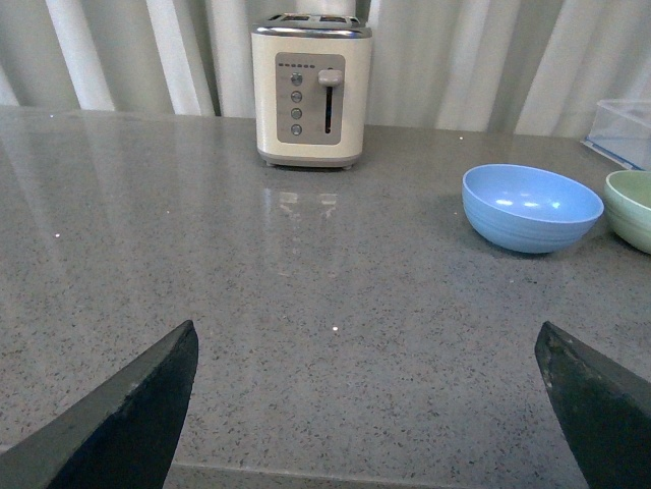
The depth of the blue bowl seen at (531, 206) is 46.3cm.
The straight-line distance between the green bowl seen at (632, 210) and the blue bowl seen at (531, 206) is 9.4cm.
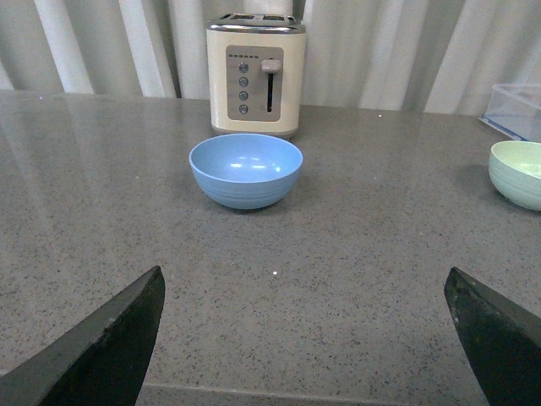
The depth of the green bowl seen at (517, 173) is 40.7cm.
The straight-line distance between the spot at (172, 237) and the blue bowl seen at (246, 169) is 15.1cm.
